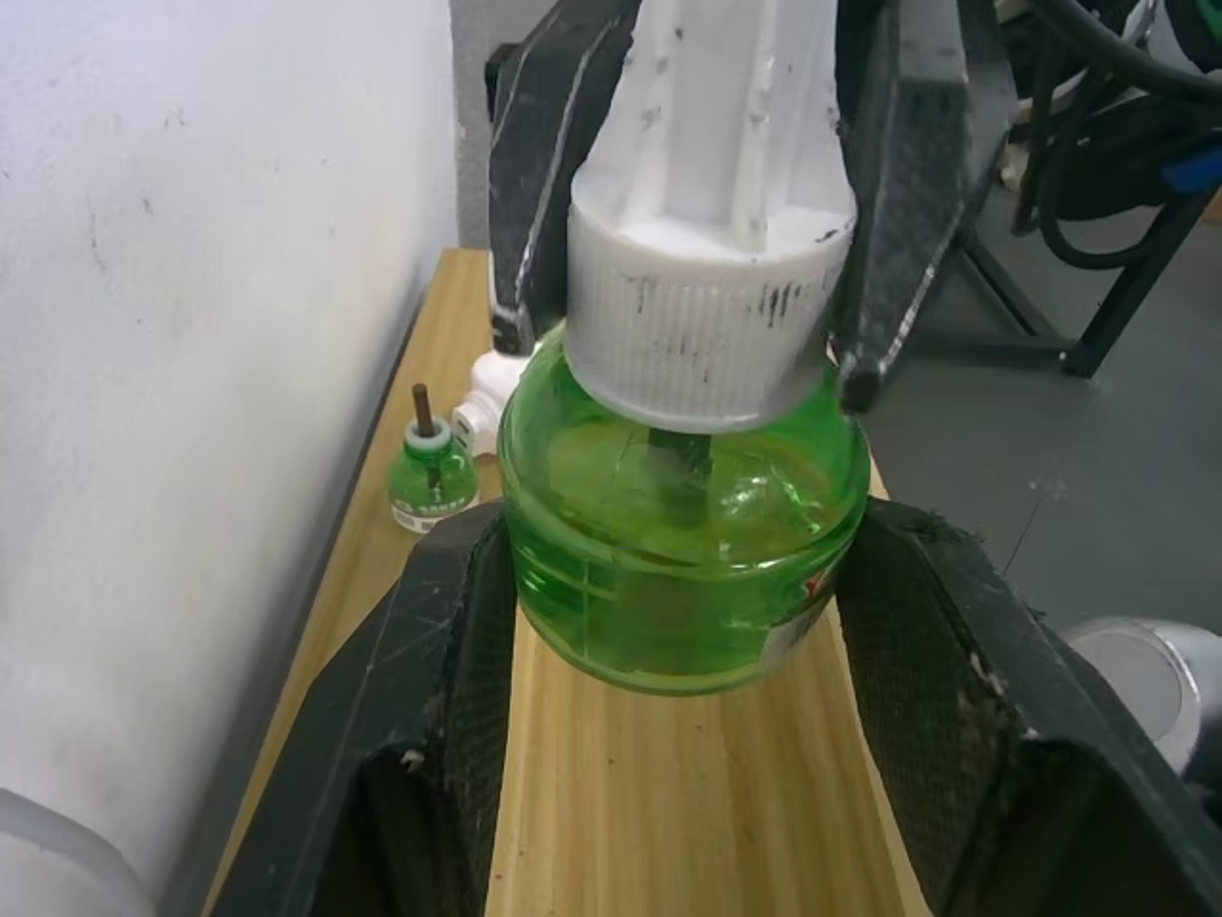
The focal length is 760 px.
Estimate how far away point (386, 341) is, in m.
0.51
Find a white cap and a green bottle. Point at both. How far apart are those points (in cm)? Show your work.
White cap: pixel (715, 209), depth ≈ 5.8 cm
Green bottle: pixel (676, 554), depth ≈ 7.4 cm
Offset across the image ≈ 2.9 cm
Depth offset = 7.4 - 5.8 = 1.6 cm
Total distance = √(offset across the image² + depth offset²) = √(2.9² + 1.6²) = 3.3 cm
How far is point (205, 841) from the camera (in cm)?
29.4
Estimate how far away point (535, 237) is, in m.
0.07
